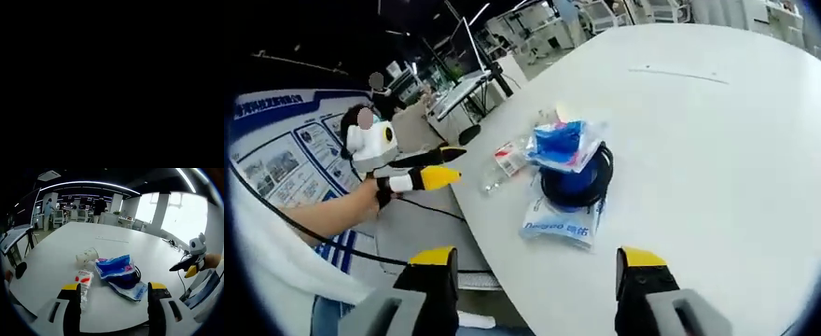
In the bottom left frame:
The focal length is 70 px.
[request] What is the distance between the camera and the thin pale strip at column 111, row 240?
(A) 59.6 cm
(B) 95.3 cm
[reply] A
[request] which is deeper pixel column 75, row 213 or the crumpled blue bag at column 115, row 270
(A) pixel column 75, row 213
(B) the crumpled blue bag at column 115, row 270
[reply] A
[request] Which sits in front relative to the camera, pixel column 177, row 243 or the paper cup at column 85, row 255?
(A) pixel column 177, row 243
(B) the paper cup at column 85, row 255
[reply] B
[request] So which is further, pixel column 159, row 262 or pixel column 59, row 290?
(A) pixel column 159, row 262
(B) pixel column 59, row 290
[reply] A
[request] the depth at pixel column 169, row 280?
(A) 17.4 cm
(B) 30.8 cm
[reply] B
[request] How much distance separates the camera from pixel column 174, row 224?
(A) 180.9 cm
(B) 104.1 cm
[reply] A
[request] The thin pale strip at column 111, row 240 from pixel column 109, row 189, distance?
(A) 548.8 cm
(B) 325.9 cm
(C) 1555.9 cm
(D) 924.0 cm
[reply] A
